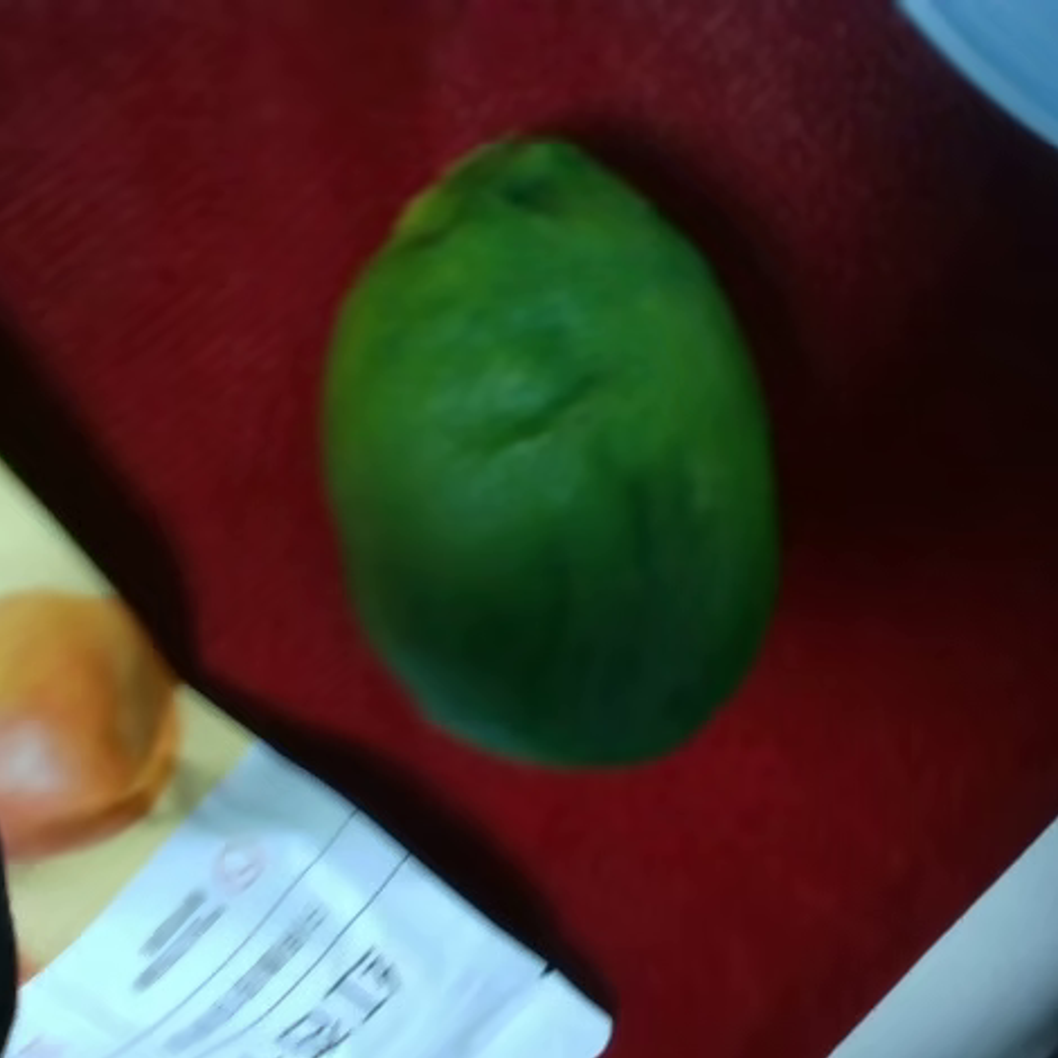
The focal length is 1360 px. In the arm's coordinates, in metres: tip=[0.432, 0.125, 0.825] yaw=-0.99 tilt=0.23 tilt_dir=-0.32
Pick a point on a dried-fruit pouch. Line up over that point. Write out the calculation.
Dried-fruit pouch: pixel (221, 921)
Spot straight below the gripper: (483, 689)
Gap right in the picture: about -0.036 m
Gap up in the picture: about -0.047 m
Picture right, in the arm's axes = (cos(yaw), sin(yaw)) = (cos(-0.99), sin(-0.99)) = (0.549, -0.836)
Picture up, in the arm's axes = (-sin(yaw), cos(yaw)) = (0.836, 0.549)
Move = gap right * picture right + gap up * picture up = -0.036 * (0.549, -0.836) + (-0.047) * (0.836, 0.549) = (-0.059, 0.004) m
New position = tip + move = (0.432, 0.125) + (-0.059, 0.004) = (0.373, 0.129) m
Length of the move = sqrt((-0.059)^2 + 0.004^2) = 0.059 m
Lined up before moving (within 0.02 m)? 0.059 >= 0.02, so no
